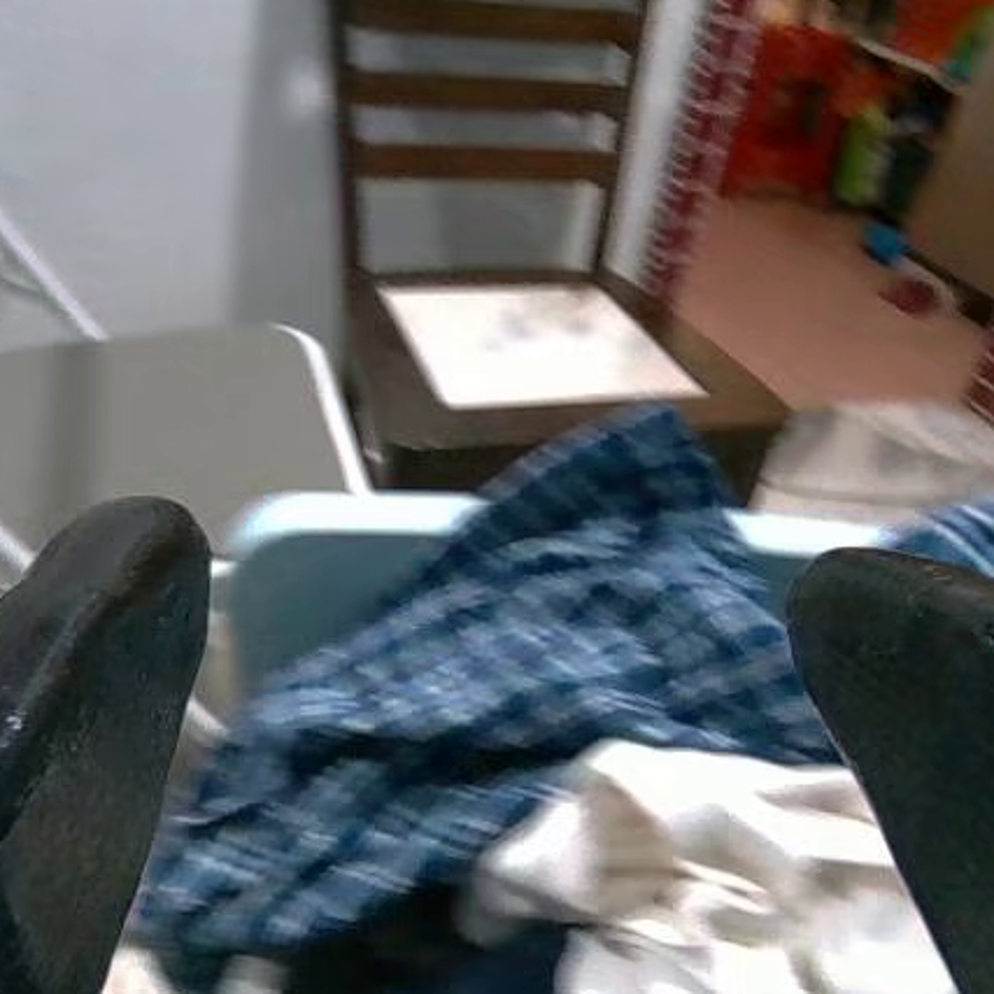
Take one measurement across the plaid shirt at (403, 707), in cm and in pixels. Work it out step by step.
Real size ≈ 20.6 cm
Endpoints: (200, 782), (757, 577)
Size in the image = sqrt((757 - 200)^2 + (782 - 577)^2) = 594 px
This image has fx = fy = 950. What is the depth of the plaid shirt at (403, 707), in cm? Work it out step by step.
Depth = focal length * real size / size in the image = 950 * 20.6 / 594 = 32.9 cm
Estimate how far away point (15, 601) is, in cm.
7.5
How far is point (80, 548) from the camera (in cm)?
8.4
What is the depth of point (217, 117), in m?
1.100
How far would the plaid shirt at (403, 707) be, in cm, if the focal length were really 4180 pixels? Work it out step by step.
Depth = focal length * real size / size in the image = 4180 * 20.6 / 594 = 145.0 cm
